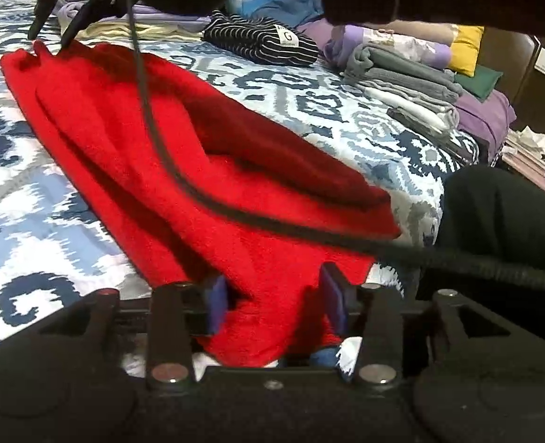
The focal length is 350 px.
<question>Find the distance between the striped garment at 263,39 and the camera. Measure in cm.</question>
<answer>About 53.7 cm</answer>
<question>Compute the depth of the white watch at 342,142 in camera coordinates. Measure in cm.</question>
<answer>The camera can't see the white watch from here.</answer>
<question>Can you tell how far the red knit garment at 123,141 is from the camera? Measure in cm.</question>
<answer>About 18.3 cm</answer>
